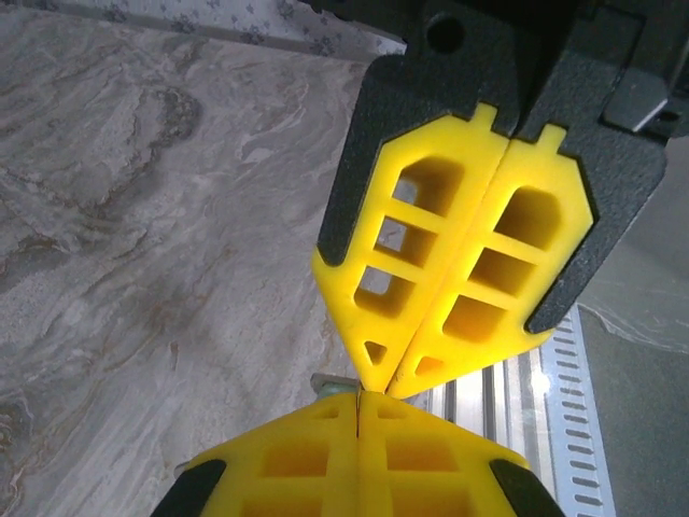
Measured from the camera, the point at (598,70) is 0.063m away.
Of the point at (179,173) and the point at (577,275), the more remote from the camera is the point at (179,173).
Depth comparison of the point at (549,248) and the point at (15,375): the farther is the point at (15,375).
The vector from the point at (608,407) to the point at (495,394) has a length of 0.090m.
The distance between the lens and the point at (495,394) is 0.324m.
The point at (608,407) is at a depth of 0.325m.
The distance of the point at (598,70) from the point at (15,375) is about 0.383m.
